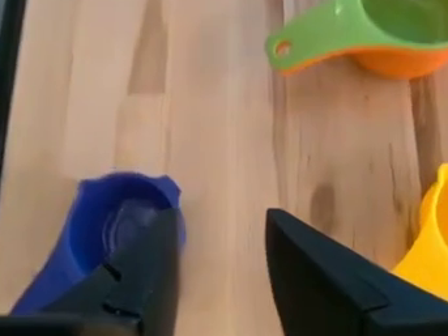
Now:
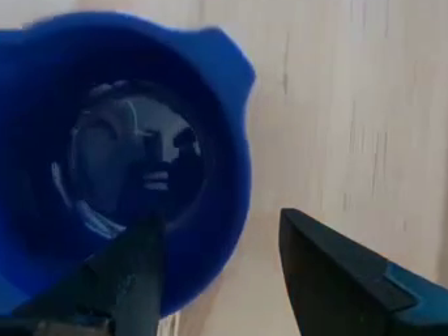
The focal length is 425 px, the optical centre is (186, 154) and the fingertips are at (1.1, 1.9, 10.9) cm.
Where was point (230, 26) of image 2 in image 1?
[178, 174]
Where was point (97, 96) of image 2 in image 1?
[124, 203]
